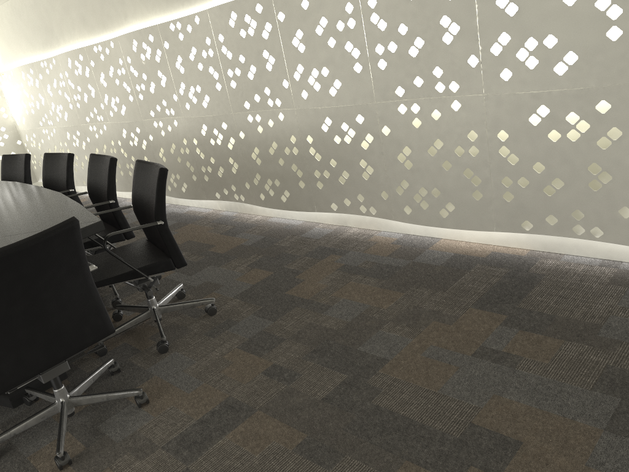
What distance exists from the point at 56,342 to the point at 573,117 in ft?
6.98

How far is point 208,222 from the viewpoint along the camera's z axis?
4.04 m

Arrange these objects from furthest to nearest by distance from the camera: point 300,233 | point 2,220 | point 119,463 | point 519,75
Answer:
1. point 300,233
2. point 2,220
3. point 519,75
4. point 119,463

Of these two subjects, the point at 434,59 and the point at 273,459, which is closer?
the point at 273,459

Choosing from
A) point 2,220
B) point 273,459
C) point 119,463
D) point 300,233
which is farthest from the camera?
point 300,233

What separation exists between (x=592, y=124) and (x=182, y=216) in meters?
3.10

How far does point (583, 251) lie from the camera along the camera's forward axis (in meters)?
2.42

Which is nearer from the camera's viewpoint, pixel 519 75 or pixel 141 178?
pixel 519 75

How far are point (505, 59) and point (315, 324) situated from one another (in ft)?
4.46

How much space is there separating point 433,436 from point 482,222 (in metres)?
1.30

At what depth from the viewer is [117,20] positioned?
4.25 m

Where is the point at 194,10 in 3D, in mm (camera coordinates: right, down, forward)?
(-788, -1482, 3577)

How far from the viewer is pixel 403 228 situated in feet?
10.1

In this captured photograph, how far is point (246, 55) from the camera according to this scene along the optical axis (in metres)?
3.30

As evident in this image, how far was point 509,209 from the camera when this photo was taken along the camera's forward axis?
2.52 metres

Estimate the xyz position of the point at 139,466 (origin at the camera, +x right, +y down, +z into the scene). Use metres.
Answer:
(-0.55, 0.73, 1.72)

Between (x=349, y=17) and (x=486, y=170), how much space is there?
39.8 inches

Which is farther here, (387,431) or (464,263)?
(464,263)

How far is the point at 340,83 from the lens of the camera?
2.99 meters

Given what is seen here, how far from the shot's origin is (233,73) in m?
3.56

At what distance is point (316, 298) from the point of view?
8.40 feet

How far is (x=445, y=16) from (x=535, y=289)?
1.26m

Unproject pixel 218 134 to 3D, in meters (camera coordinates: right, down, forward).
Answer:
(-0.67, -0.71, 3.79)
